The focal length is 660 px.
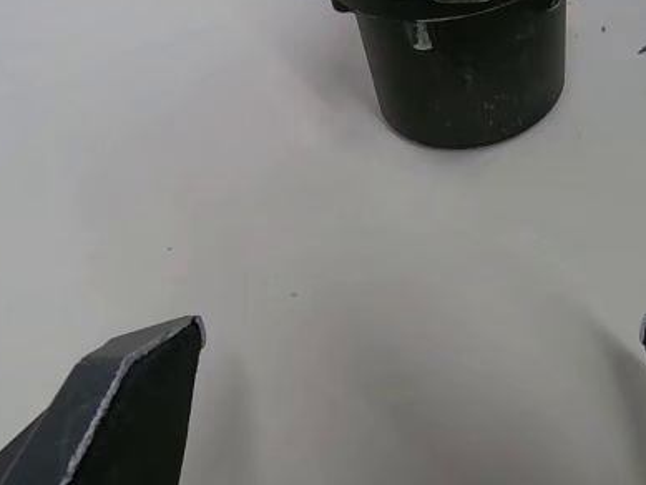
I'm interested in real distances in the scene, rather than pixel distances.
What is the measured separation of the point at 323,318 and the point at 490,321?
0.112 ft

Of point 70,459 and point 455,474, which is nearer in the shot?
point 70,459

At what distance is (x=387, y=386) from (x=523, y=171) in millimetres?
61

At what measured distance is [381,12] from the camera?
4.92 inches

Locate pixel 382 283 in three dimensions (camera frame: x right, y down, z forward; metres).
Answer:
(0.013, 0.009, 0.137)

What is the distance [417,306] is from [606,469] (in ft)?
0.154

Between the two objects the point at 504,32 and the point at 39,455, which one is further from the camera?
the point at 504,32

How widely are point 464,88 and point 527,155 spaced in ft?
0.074

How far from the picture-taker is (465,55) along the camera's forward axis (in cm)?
13.7

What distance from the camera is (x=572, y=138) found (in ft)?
0.494

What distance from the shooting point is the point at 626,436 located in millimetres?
104

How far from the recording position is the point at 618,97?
0.155m

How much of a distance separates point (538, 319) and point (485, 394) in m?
0.019

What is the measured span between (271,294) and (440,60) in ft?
0.201

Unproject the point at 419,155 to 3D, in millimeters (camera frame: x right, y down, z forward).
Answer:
(24, -21, 160)

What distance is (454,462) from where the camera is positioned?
10.9 cm

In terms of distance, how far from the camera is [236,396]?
12.9 cm

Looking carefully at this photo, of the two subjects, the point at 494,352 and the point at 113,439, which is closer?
the point at 113,439

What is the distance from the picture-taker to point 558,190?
14.2cm

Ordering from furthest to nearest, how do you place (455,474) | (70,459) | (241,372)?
(241,372), (455,474), (70,459)

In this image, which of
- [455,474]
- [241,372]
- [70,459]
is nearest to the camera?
[70,459]

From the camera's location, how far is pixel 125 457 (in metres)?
0.071

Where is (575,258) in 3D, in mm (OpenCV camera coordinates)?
(51, 3, 129)
